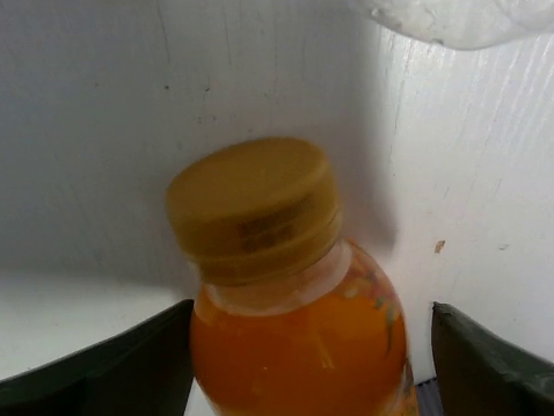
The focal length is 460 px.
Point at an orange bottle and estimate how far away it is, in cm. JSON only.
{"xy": [301, 369], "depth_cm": 10.8}
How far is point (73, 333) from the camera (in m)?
0.161
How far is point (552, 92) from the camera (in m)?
0.131
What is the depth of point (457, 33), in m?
0.111
